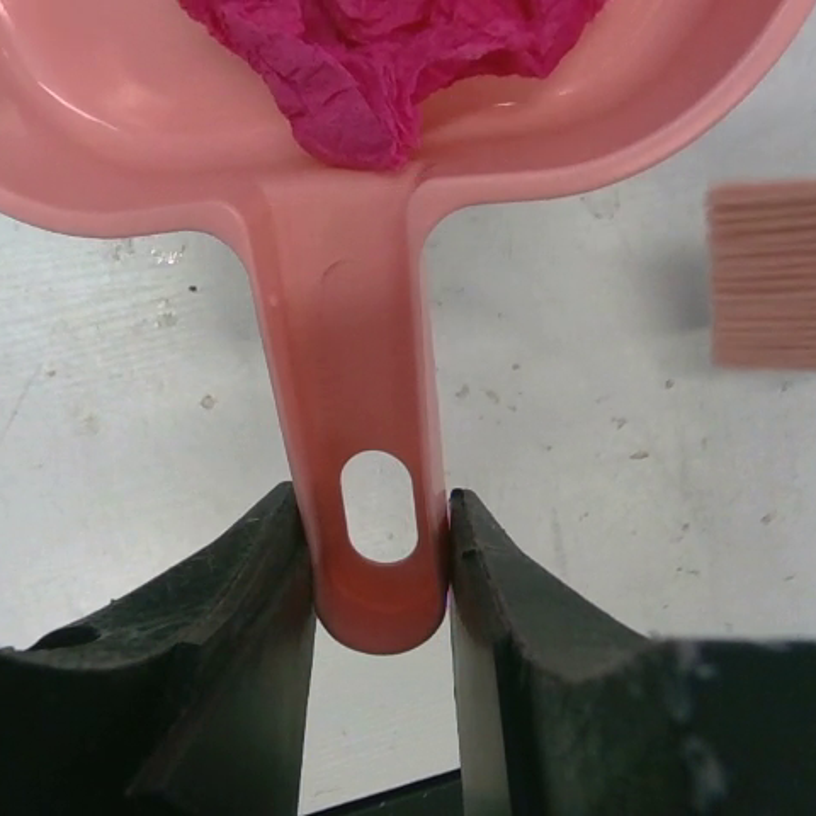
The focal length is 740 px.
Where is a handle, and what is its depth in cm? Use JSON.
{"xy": [337, 237], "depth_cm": 10.5}
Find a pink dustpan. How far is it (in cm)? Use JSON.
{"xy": [72, 102], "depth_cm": 12.8}
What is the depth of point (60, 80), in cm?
12.7
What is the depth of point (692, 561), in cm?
44.3
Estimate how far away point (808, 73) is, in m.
0.425
